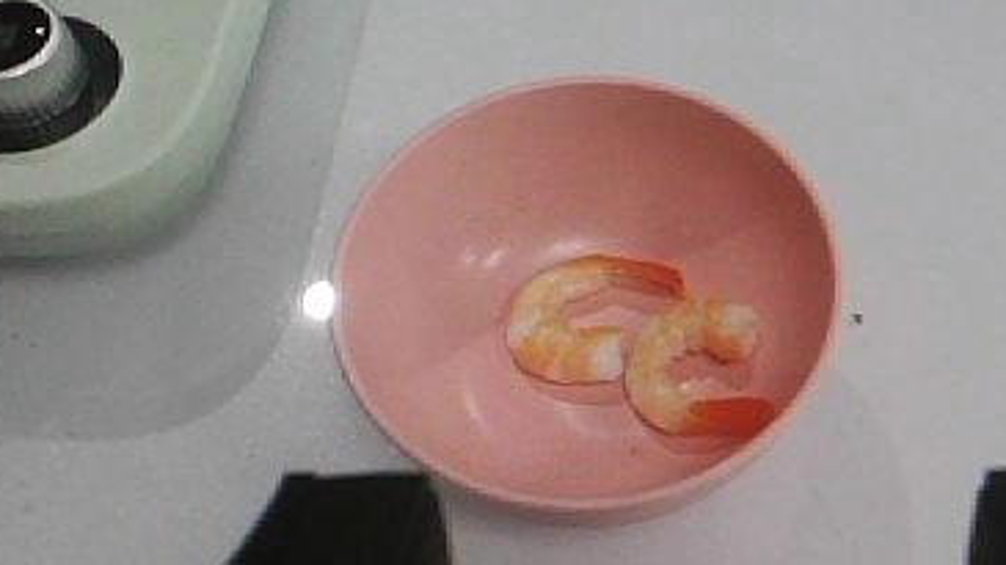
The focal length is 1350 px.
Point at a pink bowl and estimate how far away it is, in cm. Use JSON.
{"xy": [541, 175], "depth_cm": 40.4}
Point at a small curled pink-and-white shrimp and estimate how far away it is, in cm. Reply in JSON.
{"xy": [555, 348], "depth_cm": 39.6}
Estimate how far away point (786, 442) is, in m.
0.395
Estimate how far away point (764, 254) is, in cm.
39.0
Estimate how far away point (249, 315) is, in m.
0.417
